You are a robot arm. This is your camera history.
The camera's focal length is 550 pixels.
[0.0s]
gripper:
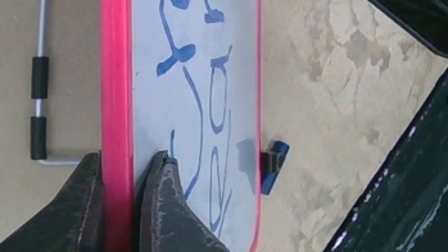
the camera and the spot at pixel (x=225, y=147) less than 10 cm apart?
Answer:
nope
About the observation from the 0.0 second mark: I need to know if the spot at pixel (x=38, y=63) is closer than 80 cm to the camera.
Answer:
yep
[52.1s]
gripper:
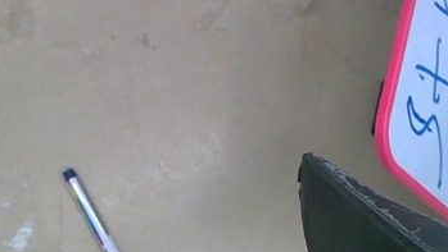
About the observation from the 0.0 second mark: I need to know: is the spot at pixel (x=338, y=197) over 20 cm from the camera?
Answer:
yep
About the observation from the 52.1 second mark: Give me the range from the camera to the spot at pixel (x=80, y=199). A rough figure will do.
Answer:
about 43 cm
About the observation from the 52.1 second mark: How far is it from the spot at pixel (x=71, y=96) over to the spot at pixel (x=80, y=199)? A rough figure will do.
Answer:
about 8 cm
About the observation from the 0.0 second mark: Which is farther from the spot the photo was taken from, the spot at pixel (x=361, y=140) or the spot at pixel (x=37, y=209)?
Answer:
the spot at pixel (x=361, y=140)
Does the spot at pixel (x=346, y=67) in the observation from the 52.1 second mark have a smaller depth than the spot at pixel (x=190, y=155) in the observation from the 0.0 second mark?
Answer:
nope
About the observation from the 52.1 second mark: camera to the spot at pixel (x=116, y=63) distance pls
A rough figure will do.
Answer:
about 46 cm
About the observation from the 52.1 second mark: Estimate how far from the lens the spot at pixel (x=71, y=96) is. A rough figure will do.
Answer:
about 45 cm
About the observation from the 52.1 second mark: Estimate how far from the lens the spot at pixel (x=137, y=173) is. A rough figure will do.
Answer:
about 45 cm
